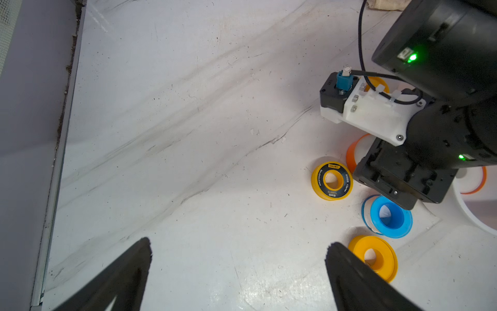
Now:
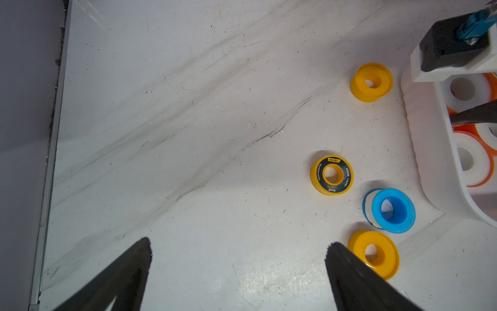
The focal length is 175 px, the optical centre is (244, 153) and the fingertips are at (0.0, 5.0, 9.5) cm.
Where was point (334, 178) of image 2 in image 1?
[334, 184]
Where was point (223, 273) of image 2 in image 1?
[225, 276]
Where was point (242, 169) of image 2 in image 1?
[245, 174]
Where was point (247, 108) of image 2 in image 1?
[250, 116]
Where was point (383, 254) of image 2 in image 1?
[382, 258]
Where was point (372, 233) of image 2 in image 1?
[371, 238]
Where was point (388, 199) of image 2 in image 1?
[386, 205]
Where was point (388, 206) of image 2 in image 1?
[386, 212]
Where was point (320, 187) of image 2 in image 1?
[320, 192]
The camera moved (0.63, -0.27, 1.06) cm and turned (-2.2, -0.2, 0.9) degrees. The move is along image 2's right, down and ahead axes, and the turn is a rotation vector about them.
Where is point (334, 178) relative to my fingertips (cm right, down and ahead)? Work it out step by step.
Match in image 1: (334, 184)
Lens distortion: small
Without the rotation = (334, 184) rotated by (2.2, 0.2, -0.9) degrees = (335, 176)
Shift in y = 176 - 178 = -2 px, too small to triangulate
Depth: about 26.4 cm
Right of the camera: about 13.6 cm
Down from the camera: about 3.6 cm
Offset = (right, down, depth) - fingertips = (13.6, 3.6, 26.4) - (0.0, 5.0, 9.5) = (13.6, -1.4, 16.9) cm
Between the fingers? no
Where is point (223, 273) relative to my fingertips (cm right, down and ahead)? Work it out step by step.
Match in image 1: (225, 276)
Lens distortion: small
Without the rotation = (225, 276) rotated by (2.2, 0.2, -0.9) degrees = (228, 266)
Shift in y = 266 - 273 = -7 px, too small to triangulate
Depth: about 25.2 cm
Right of the camera: about -3.1 cm
Down from the camera: about 16.3 cm
Offset = (right, down, depth) - fingertips = (-3.1, 16.3, 25.2) - (0.0, 5.0, 9.5) = (-3.1, 11.3, 15.7) cm
Between the fingers? no
